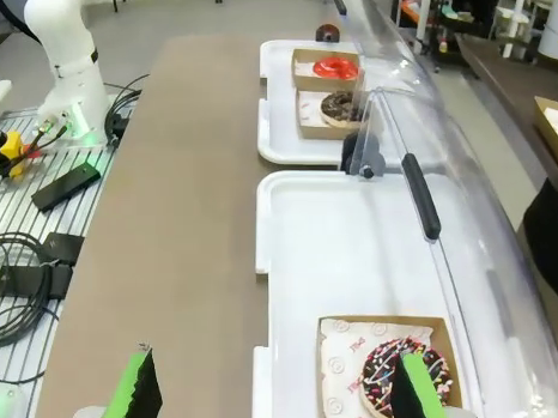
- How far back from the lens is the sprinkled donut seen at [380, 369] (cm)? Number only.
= 41.3
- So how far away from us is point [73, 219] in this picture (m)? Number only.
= 0.795
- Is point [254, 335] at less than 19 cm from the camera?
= No
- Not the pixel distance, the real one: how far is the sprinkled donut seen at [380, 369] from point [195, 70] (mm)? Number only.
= 754
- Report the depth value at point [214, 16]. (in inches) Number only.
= 144.2
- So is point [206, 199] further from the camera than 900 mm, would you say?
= No
